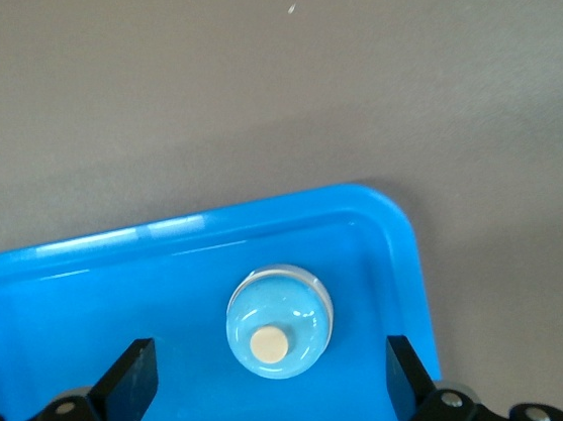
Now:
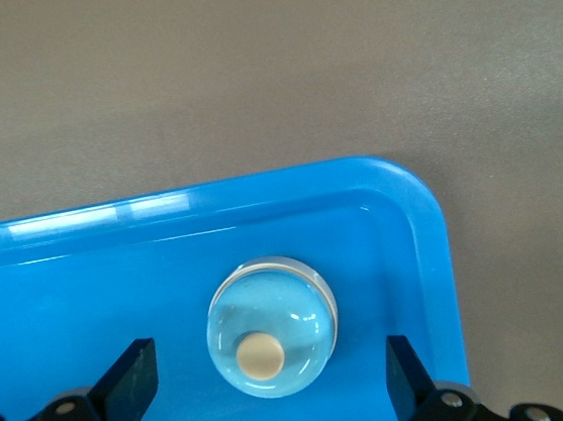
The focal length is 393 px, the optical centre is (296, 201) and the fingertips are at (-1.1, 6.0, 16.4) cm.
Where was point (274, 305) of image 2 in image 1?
[280, 304]
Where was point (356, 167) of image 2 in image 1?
[345, 192]
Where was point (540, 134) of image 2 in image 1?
[495, 160]
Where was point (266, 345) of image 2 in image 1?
[274, 336]
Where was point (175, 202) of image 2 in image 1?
[194, 223]
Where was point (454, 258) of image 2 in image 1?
[423, 264]
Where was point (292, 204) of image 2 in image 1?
[293, 222]
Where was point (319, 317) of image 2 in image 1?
[317, 313]
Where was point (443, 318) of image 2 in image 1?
[414, 311]
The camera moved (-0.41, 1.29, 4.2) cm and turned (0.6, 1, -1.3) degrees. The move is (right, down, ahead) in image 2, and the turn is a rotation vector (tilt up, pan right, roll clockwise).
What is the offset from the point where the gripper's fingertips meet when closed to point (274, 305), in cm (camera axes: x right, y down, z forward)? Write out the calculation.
Same point in image 1: (280, 304)
Lens distortion: small
Corrected for the turn = (280, 304) rotated by (-0.6, -1, 1.3) degrees = (271, 308)
Shift in x = 271 - 274 = -3 px, too small to triangulate
Depth by eye ~ 16.8 cm
Right of the camera = (x - centre x) * depth / focal length = (274 - 296) * 16.8 / 393 = -0.9 cm
Down from the camera = (y - centre y) * depth / focal length = (305 - 201) * 16.8 / 393 = 4.4 cm
From the fingertips = (right, down, depth) - fingertips = (-0.9, 4.4, 16.8) - (-1.1, 6.0, 16.4) = (0.2, -1.6, 0.4) cm
Between the fingers? maybe
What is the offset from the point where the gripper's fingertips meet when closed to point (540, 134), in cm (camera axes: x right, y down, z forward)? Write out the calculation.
Same point in image 1: (495, 160)
Lens distortion: small
Corrected for the turn = (495, 160) rotated by (-0.6, -1, 1.3) degrees = (487, 169)
Shift in x = 487 - 540 = -53 px
Pixels from centre = 487 - 296 = 191 px
Depth = (focal length * move right - pixels from centre * move ahead) / shift = (393 * (-0.41) - 191 * 4.2) / (-53) = (-161.13 - 802.2) / (-53) = -963.33 / (-53) = 18.2 cm
Right of the camera = (x - centre x) * depth / focal length = (540 - 296) * 18.2 / 393 = 11.3 cm
Down from the camera = (y - centre y) * depth / focal length = (134 - 201) * 18.2 / 393 = -3.1 cm
From the fingertips = (right, down, depth) - fingertips = (11.3, -3.1, 18.2) - (-1.1, 6.0, 16.4) = (12.4, -9.1, 1.8) cm
Between the fingers? no
